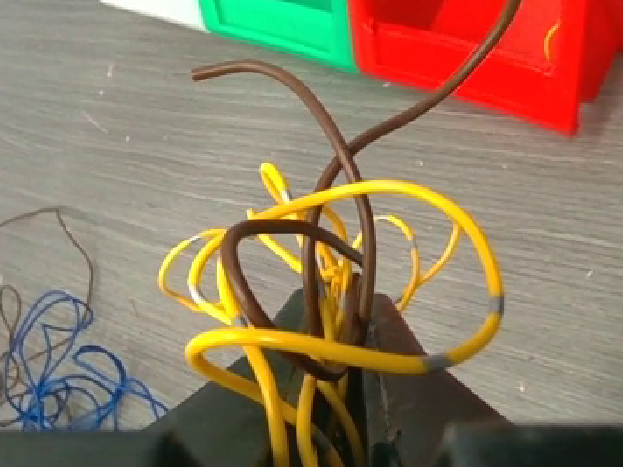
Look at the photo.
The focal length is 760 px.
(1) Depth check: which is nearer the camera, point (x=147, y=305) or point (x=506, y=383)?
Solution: point (x=506, y=383)
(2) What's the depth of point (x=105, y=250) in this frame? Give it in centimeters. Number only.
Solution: 49.0
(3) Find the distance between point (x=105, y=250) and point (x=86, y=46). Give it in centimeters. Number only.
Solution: 17.8
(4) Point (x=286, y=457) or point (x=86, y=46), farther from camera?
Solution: point (x=86, y=46)
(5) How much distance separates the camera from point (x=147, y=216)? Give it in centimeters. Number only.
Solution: 47.8
